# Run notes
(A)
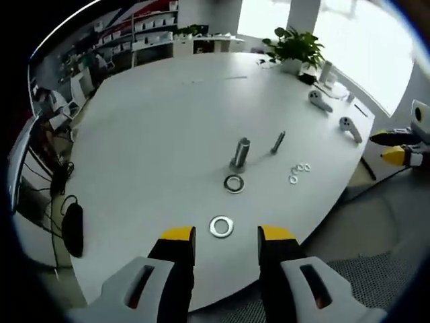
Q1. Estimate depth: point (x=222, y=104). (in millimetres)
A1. 394mm

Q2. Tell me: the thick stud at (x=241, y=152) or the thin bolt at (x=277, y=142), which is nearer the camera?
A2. The thick stud

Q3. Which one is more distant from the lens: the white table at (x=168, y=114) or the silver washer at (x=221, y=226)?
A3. The white table

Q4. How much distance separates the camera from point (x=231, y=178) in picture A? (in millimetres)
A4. 254mm

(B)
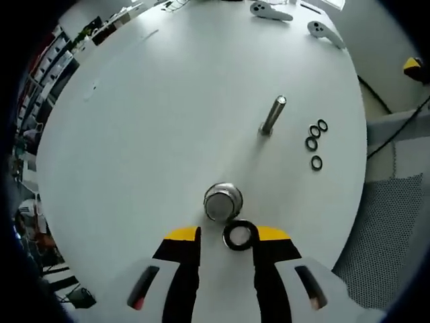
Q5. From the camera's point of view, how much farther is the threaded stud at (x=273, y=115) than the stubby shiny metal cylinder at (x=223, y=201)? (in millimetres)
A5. 40mm

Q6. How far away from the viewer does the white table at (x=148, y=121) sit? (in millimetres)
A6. 170mm

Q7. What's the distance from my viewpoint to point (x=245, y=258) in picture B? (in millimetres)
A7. 131mm

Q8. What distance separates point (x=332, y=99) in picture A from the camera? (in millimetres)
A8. 640mm

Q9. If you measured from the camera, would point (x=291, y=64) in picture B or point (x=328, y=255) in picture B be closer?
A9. Point (x=328, y=255) in picture B

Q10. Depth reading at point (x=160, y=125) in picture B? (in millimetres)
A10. 168mm

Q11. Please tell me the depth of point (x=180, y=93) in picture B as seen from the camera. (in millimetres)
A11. 178mm

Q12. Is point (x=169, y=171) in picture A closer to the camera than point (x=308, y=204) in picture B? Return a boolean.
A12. False

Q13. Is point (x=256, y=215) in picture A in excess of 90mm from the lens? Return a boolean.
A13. True

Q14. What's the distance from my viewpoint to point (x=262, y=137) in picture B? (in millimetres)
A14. 159mm

